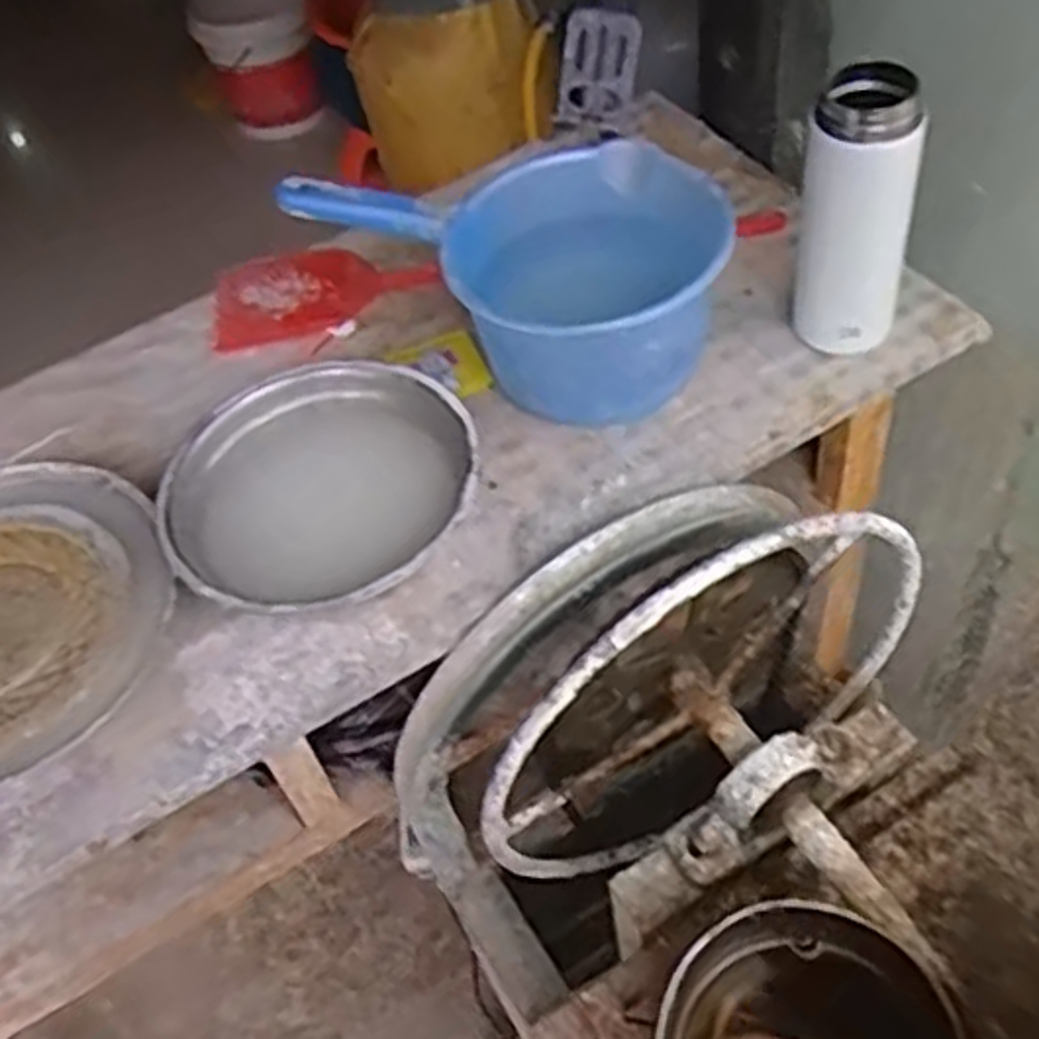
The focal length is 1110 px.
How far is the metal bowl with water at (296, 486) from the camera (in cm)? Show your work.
Edges: (158, 488), (475, 488)
Physical size: about 19.6 cm
Size in the image = 475 - 158 = 317 px
Distance = focal length * physical size / size in the image = 1110 * 19.6 / 317 = 68.6 cm
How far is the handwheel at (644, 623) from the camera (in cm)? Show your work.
Edges: (483, 845), (910, 532)
Physical size: about 30.1 cm
Size in the image = sqrt((910 - 483)^2 + (845 - 532)^2) = 529 px
Distance = focal length * physical size / size in the image = 1110 * 30.1 / 529 = 63.2 cm
